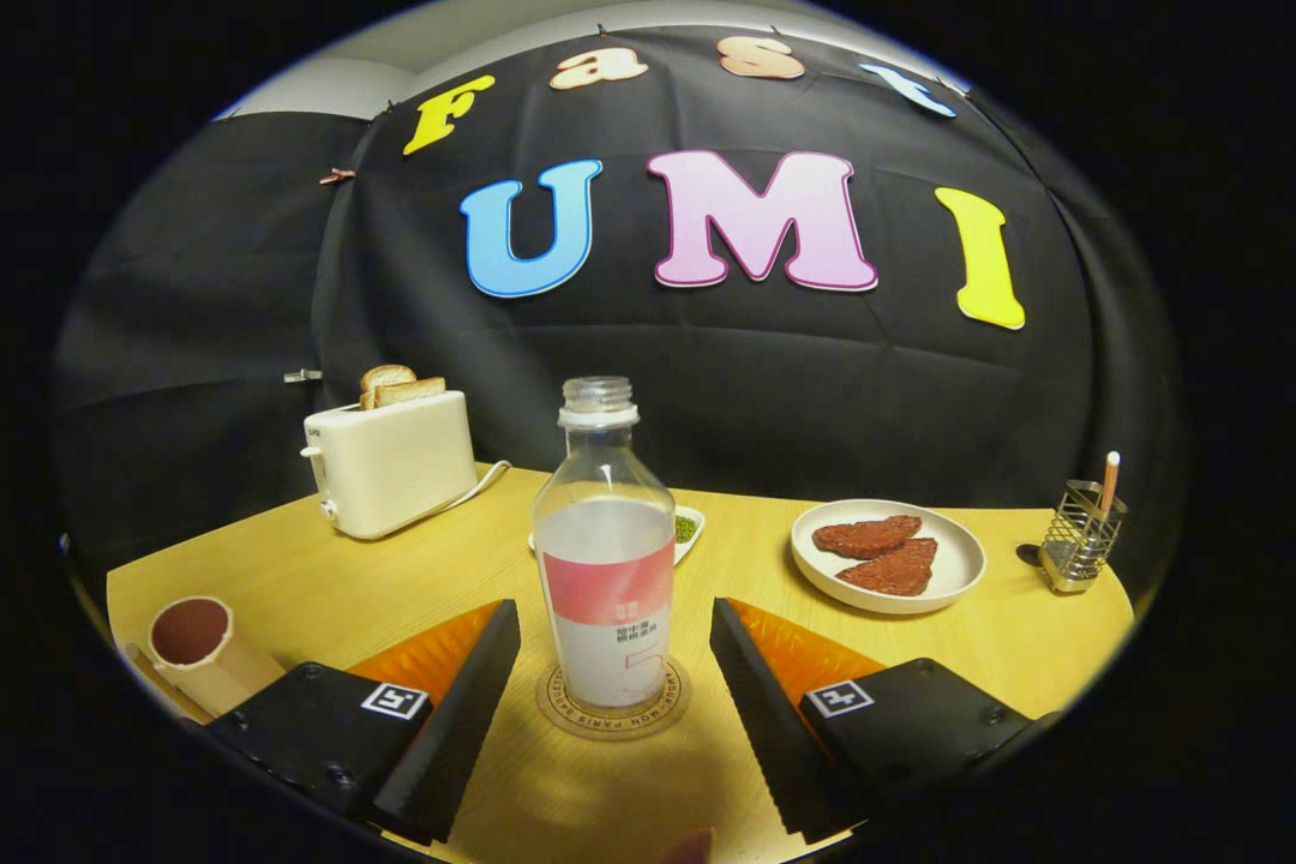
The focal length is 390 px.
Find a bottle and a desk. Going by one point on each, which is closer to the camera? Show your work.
Bottle: at (601, 546), depth ≈ 12.3 cm
Desk: at (407, 589), depth ≈ 30.6 cm
Depths: 12.3 < 30.6
Closer: bottle
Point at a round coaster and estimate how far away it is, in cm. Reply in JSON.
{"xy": [616, 721], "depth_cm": 14.4}
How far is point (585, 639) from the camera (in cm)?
13.5
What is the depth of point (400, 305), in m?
0.746
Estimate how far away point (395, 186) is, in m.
0.668
